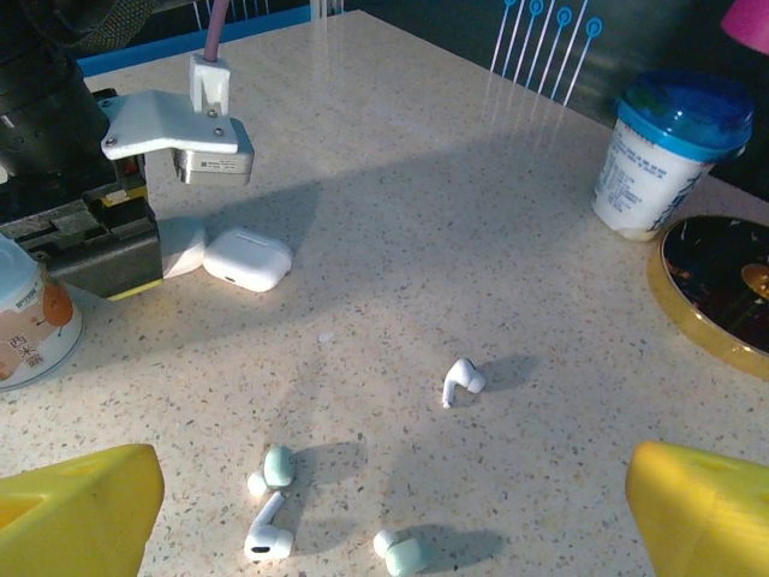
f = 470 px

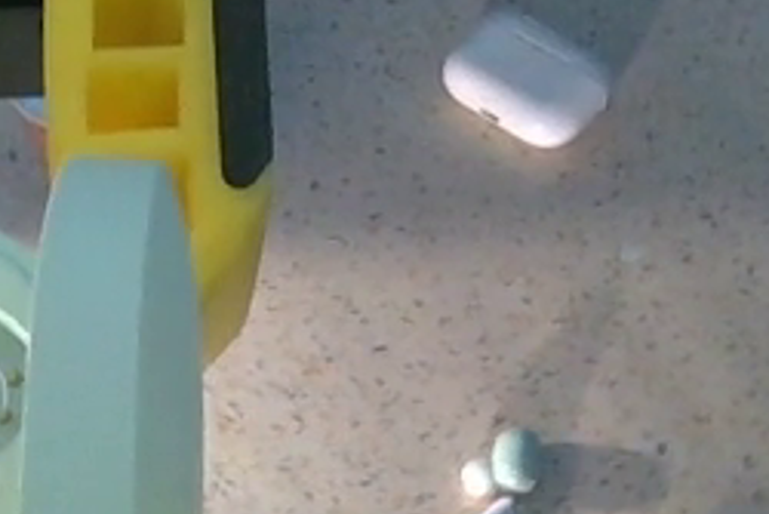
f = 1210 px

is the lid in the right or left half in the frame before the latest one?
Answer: right
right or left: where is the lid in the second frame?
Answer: left
